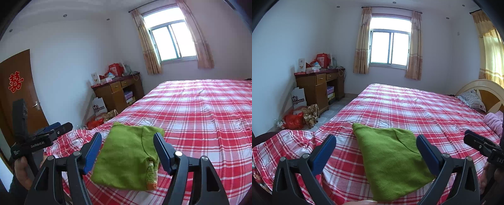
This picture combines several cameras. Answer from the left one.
From the lens, the spot at pixel column 133, row 35 is about 2.008 m away.
Measured from the camera, the orange-trimmed cuff at column 152, row 178 is 0.180 m away.
Looking at the spot at pixel column 149, row 168 and the spot at pixel column 103, row 93, the camera sits closer to the spot at pixel column 149, row 168.
In camera coordinates, the spot at pixel column 127, row 65 has a depth of 2.486 m.
The spot at pixel column 95, row 130 sits 0.568 m from the camera.
Measured point to point, the orange-trimmed cuff at column 152, row 178 and the spot at pixel column 103, row 93 are 1.830 m apart.
